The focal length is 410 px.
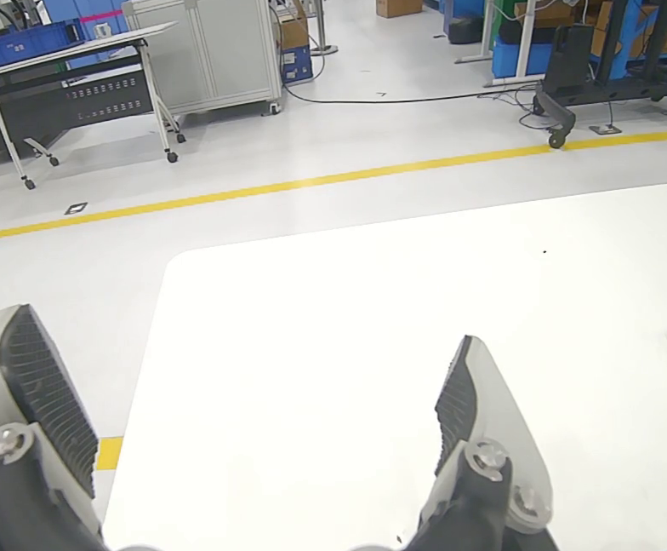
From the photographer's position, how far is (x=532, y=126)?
7.768 ft

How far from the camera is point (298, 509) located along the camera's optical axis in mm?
259

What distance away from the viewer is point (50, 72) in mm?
2448

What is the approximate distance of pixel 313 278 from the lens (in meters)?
0.437

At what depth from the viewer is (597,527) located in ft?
0.819

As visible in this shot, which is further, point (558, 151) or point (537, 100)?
point (537, 100)

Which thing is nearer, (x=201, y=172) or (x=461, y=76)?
(x=201, y=172)

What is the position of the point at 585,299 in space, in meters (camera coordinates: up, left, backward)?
(-0.022, -0.224, -0.395)

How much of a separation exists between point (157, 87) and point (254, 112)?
699mm

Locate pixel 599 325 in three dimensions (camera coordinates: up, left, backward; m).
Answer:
(-0.043, -0.223, -0.371)

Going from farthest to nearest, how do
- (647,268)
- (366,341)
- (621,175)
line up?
1. (621,175)
2. (647,268)
3. (366,341)

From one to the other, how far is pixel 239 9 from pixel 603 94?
2107 millimetres

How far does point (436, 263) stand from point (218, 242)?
57.41 inches

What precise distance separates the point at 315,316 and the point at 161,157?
2.598 meters

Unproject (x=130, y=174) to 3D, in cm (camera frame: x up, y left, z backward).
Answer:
(64.4, 126.1, -244.1)

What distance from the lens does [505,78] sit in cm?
277.5

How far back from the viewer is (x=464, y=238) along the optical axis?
1.556 feet

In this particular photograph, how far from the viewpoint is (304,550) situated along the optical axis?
9.44 inches

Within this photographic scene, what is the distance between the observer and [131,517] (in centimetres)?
25.3

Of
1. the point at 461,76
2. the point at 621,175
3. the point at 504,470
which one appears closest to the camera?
the point at 504,470

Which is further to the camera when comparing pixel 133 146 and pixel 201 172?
pixel 133 146

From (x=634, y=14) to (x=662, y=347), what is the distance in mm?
2540

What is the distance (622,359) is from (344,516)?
0.251 meters
